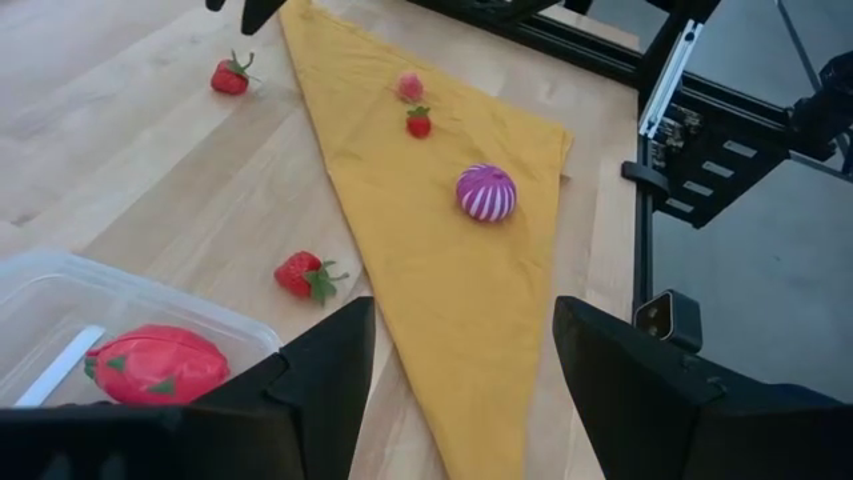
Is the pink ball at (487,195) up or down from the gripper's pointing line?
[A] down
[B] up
[A]

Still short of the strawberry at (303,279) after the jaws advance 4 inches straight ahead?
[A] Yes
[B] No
[A]

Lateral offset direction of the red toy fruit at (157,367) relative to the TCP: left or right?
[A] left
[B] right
[A]

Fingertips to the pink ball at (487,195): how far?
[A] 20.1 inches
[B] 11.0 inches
[B]

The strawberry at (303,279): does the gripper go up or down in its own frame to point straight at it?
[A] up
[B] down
[B]

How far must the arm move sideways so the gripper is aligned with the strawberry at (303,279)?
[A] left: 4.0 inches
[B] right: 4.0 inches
[A]

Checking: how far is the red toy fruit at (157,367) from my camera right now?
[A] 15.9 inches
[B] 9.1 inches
[B]

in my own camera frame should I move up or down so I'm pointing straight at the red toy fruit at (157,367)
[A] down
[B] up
[A]

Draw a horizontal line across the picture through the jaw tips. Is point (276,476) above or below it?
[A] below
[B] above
[A]

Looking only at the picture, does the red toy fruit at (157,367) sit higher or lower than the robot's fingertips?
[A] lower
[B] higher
[A]

